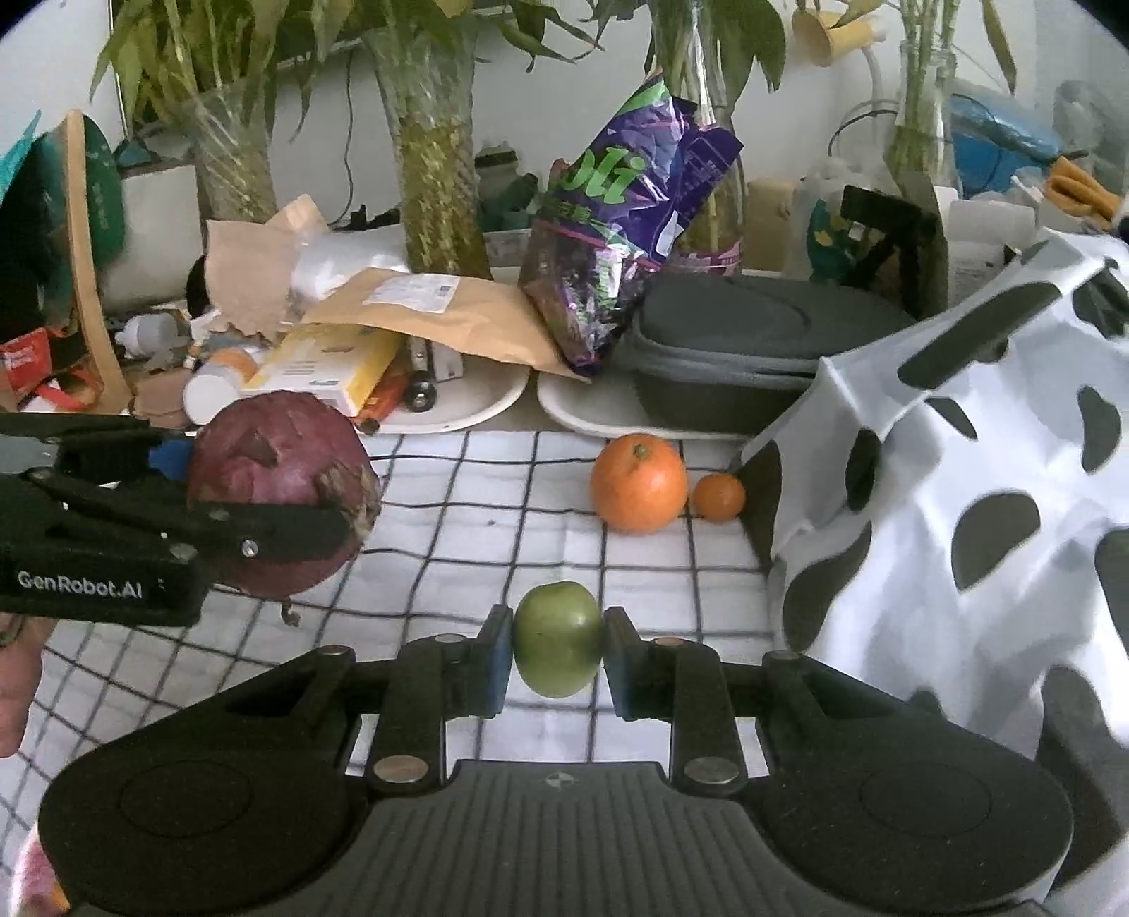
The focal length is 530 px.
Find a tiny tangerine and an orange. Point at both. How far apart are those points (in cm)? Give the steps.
Tiny tangerine: at (719, 494), depth ≈ 27.6 cm
Orange: at (641, 485), depth ≈ 25.6 cm
Difference in the image plane ≈ 4.7 cm
Depth difference = 27.6 - 25.6 = 2.0 cm
Straight-line distance = sqrt(difference in the image plane^2 + depth difference^2) = sqrt(4.7^2 + 2.0^2) = 5.1 cm
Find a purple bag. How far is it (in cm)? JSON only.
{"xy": [609, 221], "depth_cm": 32.0}
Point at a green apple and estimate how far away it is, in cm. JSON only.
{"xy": [558, 622], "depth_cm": 13.3}
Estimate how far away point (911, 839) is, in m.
0.04
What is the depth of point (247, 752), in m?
0.05
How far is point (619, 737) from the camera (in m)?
0.20
